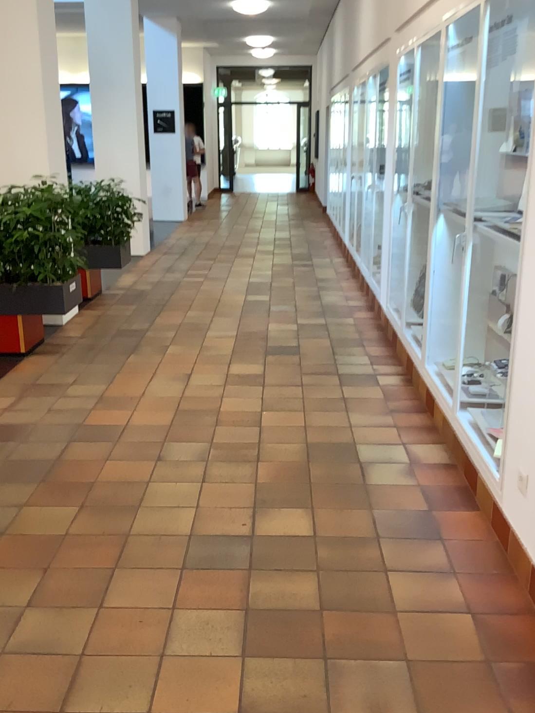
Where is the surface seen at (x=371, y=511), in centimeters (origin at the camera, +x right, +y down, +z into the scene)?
(44, 67, 334)

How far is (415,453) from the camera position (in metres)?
3.92

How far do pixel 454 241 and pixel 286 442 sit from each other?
1586mm

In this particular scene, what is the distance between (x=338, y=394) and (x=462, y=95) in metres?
1.85

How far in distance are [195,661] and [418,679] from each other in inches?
26.6

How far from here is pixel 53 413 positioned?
4435 millimetres

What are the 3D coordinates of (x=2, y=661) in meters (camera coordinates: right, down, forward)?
(-0.81, 0.93, 2.37)

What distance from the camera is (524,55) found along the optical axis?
13.4 ft

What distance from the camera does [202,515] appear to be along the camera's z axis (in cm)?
331

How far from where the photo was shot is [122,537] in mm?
3113

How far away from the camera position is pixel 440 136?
4.55 metres

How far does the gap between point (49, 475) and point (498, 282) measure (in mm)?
2615

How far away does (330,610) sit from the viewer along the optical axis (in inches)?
104

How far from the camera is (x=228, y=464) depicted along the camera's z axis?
3805 mm

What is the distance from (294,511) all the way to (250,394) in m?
1.45

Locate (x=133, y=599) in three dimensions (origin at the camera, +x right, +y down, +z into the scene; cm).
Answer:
(-47, 84, 270)

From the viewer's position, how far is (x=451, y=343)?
4.68 meters
